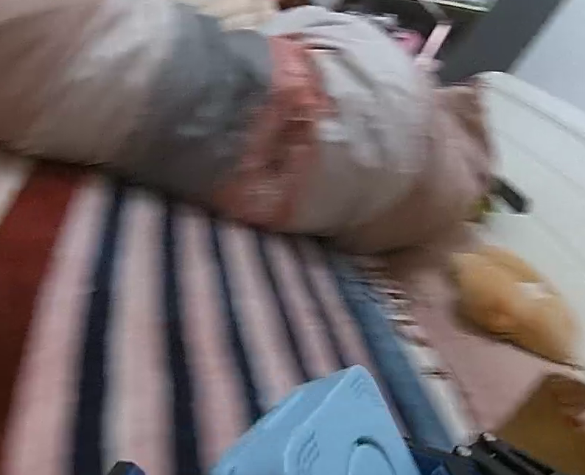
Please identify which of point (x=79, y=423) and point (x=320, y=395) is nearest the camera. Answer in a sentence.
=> Of point (x=79, y=423) and point (x=320, y=395), the camera is closer to point (x=320, y=395).
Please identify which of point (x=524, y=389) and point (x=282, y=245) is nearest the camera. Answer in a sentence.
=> Of point (x=524, y=389) and point (x=282, y=245), the camera is closer to point (x=524, y=389).
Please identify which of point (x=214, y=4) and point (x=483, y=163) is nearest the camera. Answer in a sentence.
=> Of point (x=214, y=4) and point (x=483, y=163), the camera is closer to point (x=483, y=163).
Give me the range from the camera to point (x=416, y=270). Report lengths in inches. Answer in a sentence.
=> Point (x=416, y=270) lies at roughly 31.6 in from the camera.
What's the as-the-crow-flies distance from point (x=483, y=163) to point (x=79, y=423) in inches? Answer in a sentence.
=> The distance from point (x=483, y=163) to point (x=79, y=423) is 31.5 in.
